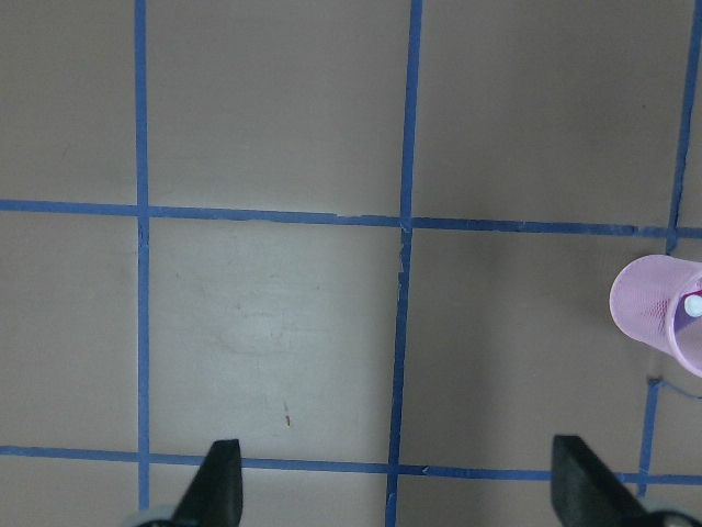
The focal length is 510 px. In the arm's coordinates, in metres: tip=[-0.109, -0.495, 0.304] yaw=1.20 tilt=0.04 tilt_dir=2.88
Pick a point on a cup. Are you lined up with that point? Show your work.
Cup: pixel (648, 306)
Spot straight below the gripper: (371, 301)
Offset right in the picture ≈ 0.218 m
Offset up in the picture ≈ 0.001 m
Picture right, in the arm's axes = (cos(yaw), sin(yaw)) = (cos(1.20), sin(1.20)) = (0.362, 0.932)
Picture up, in the arm's axes = (-sin(yaw), cos(yaw)) = (-0.932, 0.362)
Move = offset right * picture right + offset up * picture up = 0.218 * (0.362, 0.932) + 0.001 * (-0.932, 0.362) = (0.078, 0.204) m
Goal = tip + move = (-0.109, -0.495) + (0.078, 0.204) = (-0.031, -0.291) m
Distance to move = sqrt(0.078^2 + 0.204^2) = 0.218 m
Lined up (within 0.02 m)? 0.218 >= 0.02, so no
